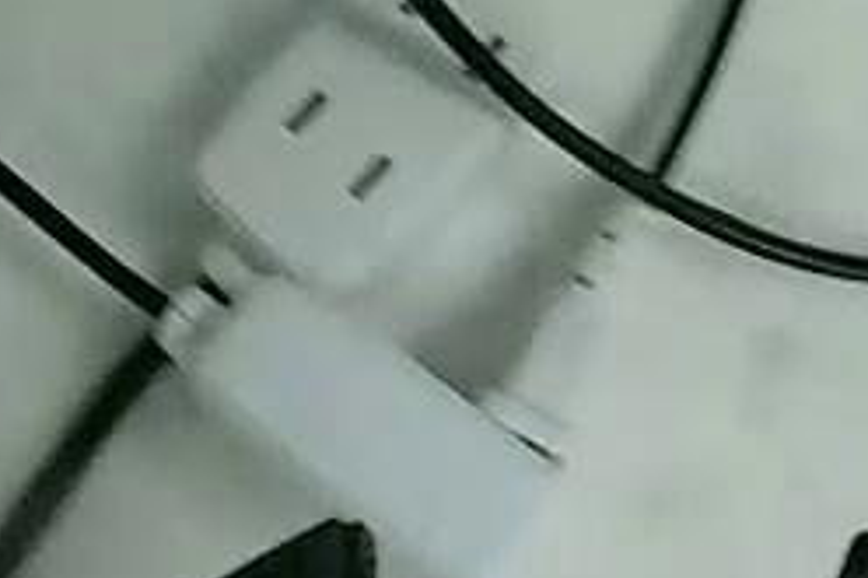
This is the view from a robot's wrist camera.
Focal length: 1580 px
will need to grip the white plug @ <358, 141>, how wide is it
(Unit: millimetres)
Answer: 43mm
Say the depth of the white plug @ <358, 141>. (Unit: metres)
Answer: 0.242m
